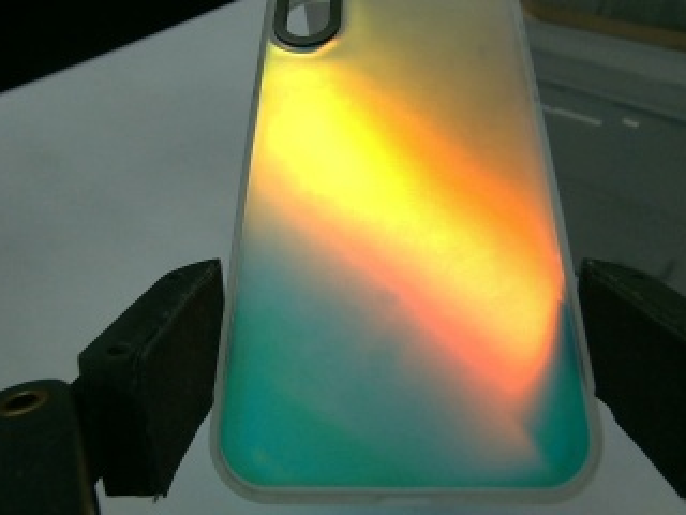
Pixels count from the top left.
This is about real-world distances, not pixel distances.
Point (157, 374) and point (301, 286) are 3.3 centimetres apart.
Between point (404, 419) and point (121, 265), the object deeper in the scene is point (121, 265).
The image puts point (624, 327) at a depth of 8.0 centimetres.
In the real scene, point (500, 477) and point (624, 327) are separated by 3.4 centimetres, point to point.
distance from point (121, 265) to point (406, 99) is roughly 19.4 centimetres
